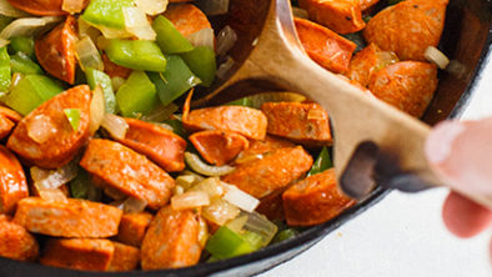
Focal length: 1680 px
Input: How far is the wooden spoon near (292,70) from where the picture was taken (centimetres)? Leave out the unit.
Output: 53.0
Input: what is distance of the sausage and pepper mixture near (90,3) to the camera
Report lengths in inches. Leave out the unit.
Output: 22.1
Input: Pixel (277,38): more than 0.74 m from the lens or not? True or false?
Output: False
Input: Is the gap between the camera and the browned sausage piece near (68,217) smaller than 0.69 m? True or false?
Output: True
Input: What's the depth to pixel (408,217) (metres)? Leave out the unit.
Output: 0.587
